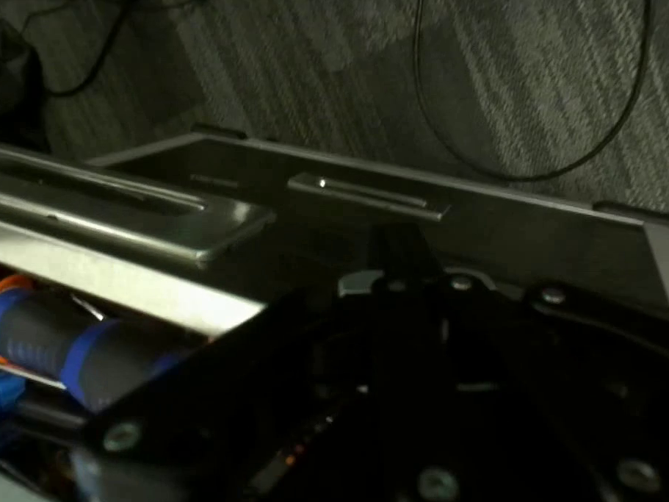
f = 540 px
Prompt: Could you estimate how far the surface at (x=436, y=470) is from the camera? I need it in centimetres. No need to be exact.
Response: 7 cm

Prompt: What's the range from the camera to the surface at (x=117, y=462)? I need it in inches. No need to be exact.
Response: 3 in

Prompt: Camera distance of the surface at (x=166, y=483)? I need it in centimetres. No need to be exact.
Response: 8 cm

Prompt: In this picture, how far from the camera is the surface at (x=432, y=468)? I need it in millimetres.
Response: 71 mm

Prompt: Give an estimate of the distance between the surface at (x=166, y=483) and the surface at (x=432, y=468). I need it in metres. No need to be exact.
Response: 0.04 m

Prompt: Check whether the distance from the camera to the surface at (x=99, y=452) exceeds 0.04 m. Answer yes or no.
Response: yes

